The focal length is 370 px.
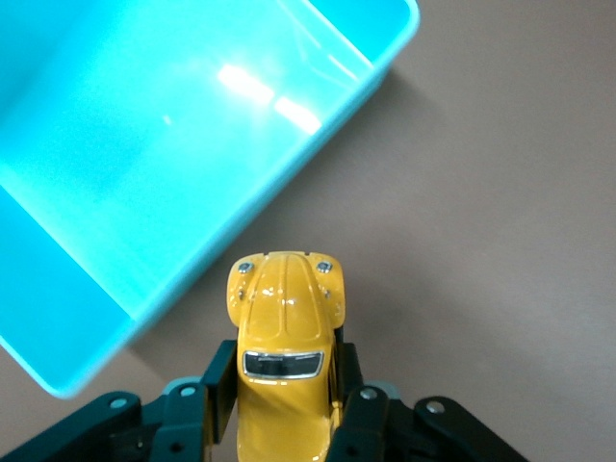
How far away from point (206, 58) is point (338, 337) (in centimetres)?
26.2

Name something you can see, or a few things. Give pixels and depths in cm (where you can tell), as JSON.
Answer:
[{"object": "turquoise bin", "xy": [241, 221]}, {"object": "car", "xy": [286, 309], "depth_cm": 14.1}]

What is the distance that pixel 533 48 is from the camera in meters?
0.282

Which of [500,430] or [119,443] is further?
[500,430]

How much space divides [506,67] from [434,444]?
0.287 m

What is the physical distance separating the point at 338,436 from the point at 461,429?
0.114ft

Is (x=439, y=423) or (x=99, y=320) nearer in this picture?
(x=439, y=423)

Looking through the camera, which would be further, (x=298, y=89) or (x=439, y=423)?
(x=298, y=89)

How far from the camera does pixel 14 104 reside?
0.328 meters

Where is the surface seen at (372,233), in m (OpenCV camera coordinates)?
(0.051, -0.001, 0.308)

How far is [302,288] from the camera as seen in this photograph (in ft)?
0.474

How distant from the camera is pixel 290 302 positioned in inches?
5.59

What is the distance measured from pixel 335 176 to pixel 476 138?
0.115m

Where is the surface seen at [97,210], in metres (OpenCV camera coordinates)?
(-0.190, -0.022, 0.330)

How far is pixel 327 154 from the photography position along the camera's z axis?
306mm

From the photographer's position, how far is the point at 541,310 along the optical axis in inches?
11.75

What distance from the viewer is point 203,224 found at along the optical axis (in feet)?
1.053

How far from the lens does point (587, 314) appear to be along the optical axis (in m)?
0.295
